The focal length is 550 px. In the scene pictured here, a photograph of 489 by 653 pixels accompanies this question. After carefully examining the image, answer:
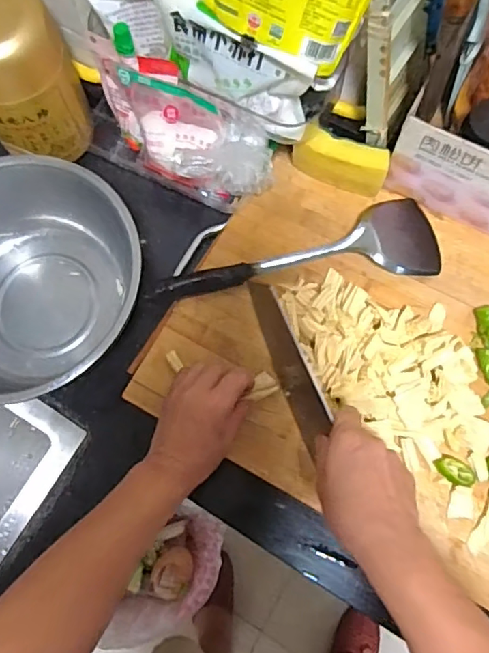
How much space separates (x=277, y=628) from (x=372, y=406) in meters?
0.82

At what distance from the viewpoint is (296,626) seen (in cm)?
115.4

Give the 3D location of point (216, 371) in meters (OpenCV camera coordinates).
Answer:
(-0.027, 0.040, 0.507)

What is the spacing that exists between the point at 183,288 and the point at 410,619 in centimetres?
34.7

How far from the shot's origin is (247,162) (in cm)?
55.1

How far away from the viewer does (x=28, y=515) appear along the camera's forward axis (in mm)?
538

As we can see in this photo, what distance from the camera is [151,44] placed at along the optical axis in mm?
540

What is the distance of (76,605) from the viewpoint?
0.37 metres

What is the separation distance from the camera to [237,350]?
22.11 inches

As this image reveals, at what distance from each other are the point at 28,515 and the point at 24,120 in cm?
39.6

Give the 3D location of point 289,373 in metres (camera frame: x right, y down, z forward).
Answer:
(0.044, 0.045, 0.552)

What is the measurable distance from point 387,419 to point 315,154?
0.902 feet

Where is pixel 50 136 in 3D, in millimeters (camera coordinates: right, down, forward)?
(-209, -205, 569)

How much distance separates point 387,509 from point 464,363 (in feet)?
0.67

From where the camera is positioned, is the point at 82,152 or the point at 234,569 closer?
the point at 82,152

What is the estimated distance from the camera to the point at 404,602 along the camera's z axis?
36.6 cm

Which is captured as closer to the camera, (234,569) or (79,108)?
(79,108)

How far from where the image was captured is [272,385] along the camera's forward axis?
54.0cm

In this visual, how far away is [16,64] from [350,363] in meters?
0.42

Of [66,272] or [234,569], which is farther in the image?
[234,569]

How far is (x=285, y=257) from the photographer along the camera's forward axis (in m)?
0.58
